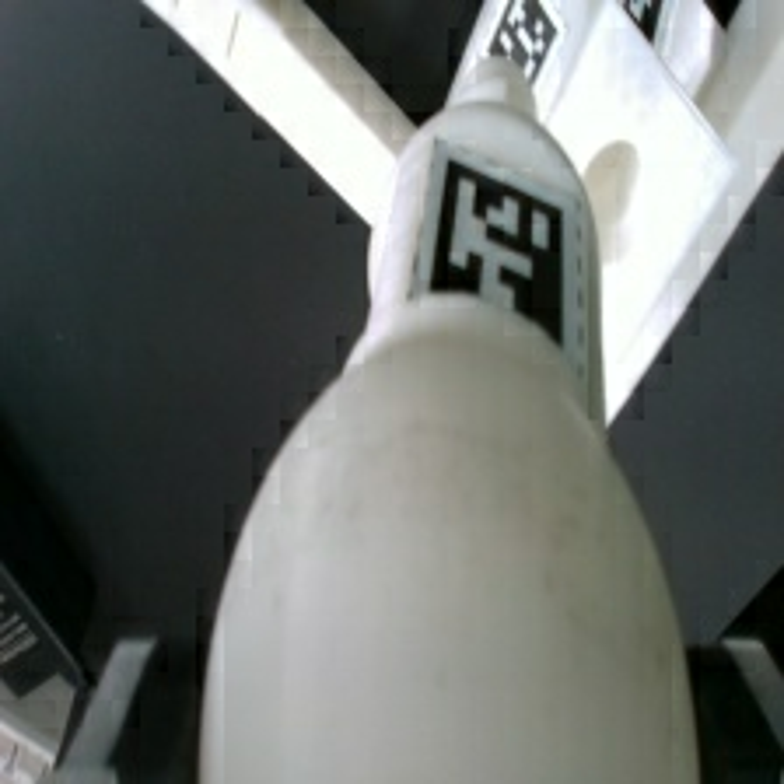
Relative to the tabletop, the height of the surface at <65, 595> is 1.6 centimeters.
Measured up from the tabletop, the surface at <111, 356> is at 0.0 centimeters.
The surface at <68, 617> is 2.1 centimeters above the tabletop.
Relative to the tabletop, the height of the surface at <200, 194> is 0.0 centimeters.
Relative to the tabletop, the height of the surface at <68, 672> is 2.5 centimeters.
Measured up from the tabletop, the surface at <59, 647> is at 3.0 centimeters.
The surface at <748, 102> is 3.0 centimeters above the tabletop.
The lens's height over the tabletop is 23.7 centimeters.
